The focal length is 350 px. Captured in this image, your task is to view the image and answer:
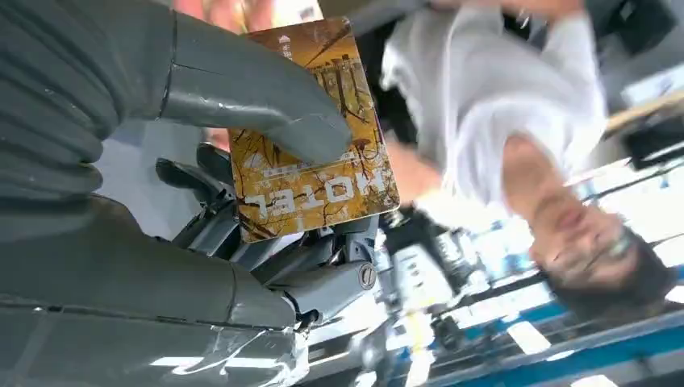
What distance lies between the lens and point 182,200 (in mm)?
1362
